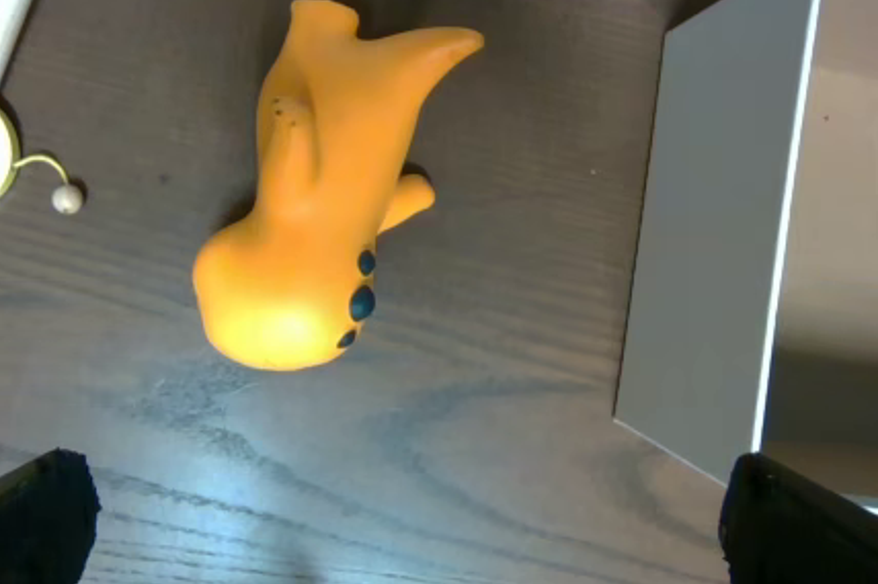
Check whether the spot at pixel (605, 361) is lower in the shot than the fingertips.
no
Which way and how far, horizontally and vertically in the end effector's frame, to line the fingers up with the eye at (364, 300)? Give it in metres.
0.012 metres left; 0.050 metres down
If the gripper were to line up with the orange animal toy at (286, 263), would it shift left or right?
left
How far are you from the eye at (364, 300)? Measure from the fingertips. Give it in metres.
around 0.149 metres
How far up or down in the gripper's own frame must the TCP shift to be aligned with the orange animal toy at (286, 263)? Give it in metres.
0.034 metres down
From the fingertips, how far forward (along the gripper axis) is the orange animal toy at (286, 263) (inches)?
around 5.4 inches
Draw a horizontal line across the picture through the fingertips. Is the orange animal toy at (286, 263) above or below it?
above
